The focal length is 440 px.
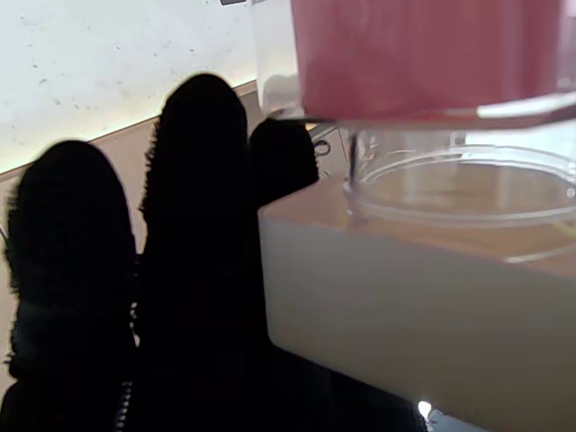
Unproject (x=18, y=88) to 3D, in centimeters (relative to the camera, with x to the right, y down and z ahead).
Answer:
(-30.6, -14.5, 49.8)

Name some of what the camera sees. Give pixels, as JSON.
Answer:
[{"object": "lid", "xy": [448, 321]}]

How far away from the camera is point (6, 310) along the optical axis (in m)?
0.489

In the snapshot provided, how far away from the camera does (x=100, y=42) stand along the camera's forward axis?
1.868 ft

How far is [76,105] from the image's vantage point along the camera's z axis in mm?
545

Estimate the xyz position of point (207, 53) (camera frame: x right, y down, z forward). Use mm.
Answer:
(-125, -253, 695)

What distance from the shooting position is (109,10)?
0.580 metres

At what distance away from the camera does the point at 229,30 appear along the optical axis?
2.396ft

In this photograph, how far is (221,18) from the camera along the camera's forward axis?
0.717m

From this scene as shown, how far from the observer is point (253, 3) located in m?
0.767

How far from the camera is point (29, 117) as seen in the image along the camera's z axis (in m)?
0.505
